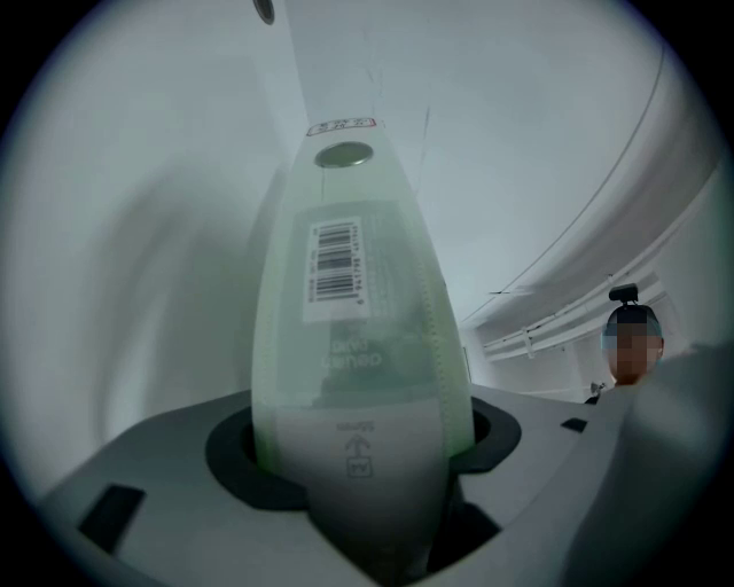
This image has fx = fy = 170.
How far away does pixel column 485, row 198 sit from the point where this was shot? A rough figure will do. -> 60cm
How far away does pixel column 466, row 172 sit from the point where this was shot? A rough figure will do. -> 51cm
How far away does pixel column 515, row 345 sit from the point where this was shot? A rough figure will do. -> 168cm
How far away does pixel column 499, row 290 sit from the point where this was shot? A rough figure will do. -> 132cm
How far away does pixel column 497, row 158 sit from the point where this was shot? A rough figure will do. -> 44cm
How far away does pixel column 449, row 219 sit from the point where this was shot? A rough figure will do. -> 71cm
How far is pixel column 514, row 306 from me, looking through this camera? A rough figure will do. -> 168cm
